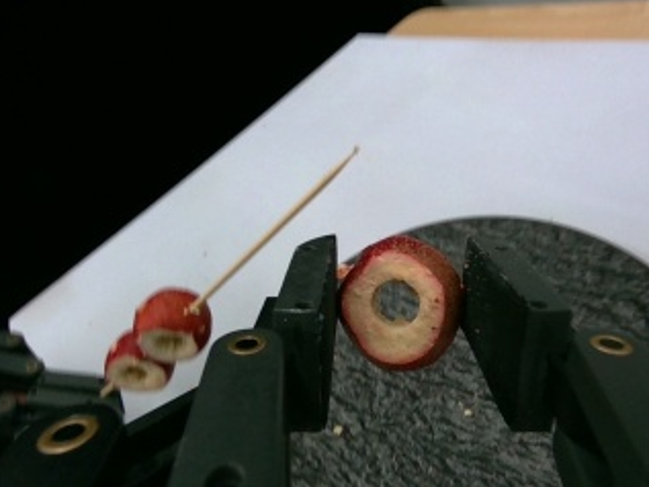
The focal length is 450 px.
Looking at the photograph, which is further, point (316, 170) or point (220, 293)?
point (316, 170)

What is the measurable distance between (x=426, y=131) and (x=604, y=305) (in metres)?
0.21

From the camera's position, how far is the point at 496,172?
0.28 meters

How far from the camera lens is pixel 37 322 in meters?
0.46

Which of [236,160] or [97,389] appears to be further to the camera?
[236,160]

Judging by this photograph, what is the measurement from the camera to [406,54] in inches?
18.51

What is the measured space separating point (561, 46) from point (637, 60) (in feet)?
0.23

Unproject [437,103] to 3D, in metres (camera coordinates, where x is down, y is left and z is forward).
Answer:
(-0.121, -0.097, 0.375)

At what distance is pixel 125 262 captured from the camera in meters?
0.45

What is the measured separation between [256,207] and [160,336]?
0.23 metres

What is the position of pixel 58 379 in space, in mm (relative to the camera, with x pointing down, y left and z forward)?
(72, 139, 245)

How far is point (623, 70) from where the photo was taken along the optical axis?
0.949 ft

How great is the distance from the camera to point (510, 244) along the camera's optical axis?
0.22m

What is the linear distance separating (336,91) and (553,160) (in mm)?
281

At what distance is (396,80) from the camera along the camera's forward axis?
439 mm

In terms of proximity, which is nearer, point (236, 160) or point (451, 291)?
point (451, 291)

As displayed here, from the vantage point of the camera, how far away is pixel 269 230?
36.7cm
